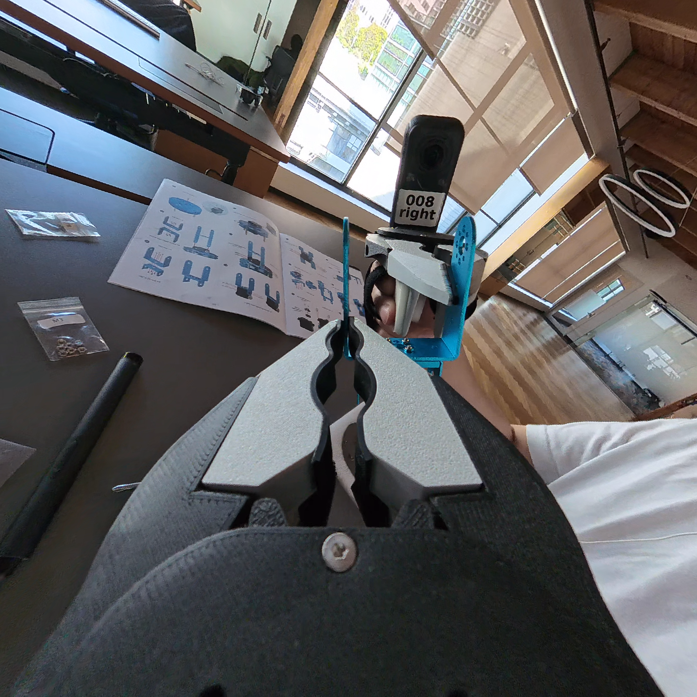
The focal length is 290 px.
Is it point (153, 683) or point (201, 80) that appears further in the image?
point (201, 80)

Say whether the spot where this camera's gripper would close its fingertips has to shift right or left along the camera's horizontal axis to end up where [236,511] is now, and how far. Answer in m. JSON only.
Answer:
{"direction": "left", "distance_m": 0.022}

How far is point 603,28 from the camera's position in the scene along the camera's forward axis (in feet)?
10.465

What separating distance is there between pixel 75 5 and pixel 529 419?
14.217 feet

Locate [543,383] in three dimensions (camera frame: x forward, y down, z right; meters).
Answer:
(4.551, 0.551, 3.042)

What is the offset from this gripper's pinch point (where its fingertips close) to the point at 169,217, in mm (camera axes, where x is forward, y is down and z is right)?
(278, -179, -263)

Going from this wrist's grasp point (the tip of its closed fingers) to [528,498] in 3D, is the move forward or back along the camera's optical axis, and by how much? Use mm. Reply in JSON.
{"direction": "back", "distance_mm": 91}

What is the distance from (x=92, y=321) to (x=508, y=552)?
1.166ft

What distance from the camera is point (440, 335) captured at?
0.611 feet

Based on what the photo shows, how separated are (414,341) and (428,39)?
421.3cm

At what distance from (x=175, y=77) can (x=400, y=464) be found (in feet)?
4.980

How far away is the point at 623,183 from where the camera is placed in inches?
100.23

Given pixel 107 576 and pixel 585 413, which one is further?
pixel 585 413

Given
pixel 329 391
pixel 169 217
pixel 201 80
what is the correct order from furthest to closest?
pixel 201 80, pixel 169 217, pixel 329 391

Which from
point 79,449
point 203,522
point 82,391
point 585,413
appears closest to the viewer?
point 203,522

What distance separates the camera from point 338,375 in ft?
1.404

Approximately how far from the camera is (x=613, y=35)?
330.7 cm

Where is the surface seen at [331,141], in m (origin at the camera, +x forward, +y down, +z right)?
(3.470, -2.453, -0.205)

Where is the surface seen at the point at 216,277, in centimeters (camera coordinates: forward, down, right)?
(39.9, -9.7, -18.0)

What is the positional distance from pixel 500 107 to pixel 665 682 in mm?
5157

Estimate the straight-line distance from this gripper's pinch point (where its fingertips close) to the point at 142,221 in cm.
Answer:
39.9

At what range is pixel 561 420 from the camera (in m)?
4.019

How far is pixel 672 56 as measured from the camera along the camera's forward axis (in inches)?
128.09

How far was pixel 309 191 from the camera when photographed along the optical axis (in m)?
3.393

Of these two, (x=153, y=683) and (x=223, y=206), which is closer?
(x=153, y=683)

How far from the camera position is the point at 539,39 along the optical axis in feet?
10.490

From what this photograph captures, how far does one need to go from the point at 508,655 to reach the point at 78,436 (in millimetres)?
271
